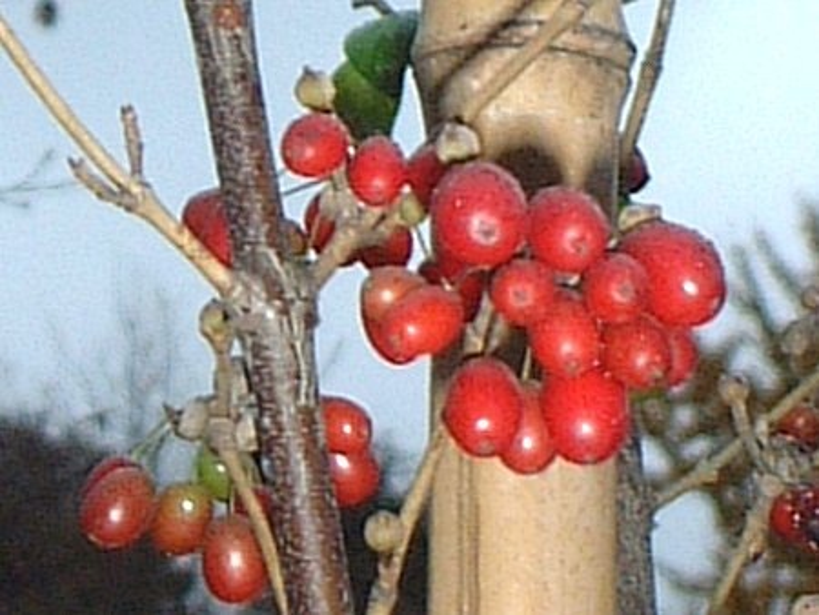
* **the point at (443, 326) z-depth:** 22.8 cm
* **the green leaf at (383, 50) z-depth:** 30.9 cm
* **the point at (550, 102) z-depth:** 24.7 cm
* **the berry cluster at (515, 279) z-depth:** 22.6 cm
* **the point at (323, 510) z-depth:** 21.2 cm
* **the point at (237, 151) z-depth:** 21.0 cm
